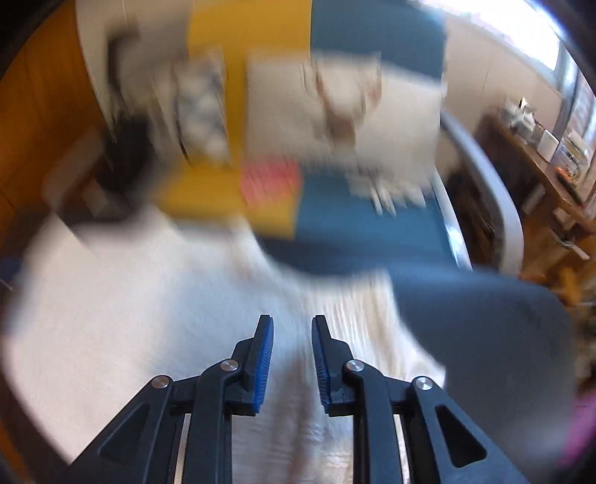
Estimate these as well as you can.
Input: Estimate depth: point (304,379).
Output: Around 13.1cm
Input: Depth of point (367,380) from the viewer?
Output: Around 7.1cm
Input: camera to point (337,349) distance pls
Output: Around 9.3cm
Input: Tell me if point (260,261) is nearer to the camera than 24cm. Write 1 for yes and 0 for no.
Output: 1
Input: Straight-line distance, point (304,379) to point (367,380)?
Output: Around 7.1cm
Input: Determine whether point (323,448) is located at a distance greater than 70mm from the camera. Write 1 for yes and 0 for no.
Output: 1
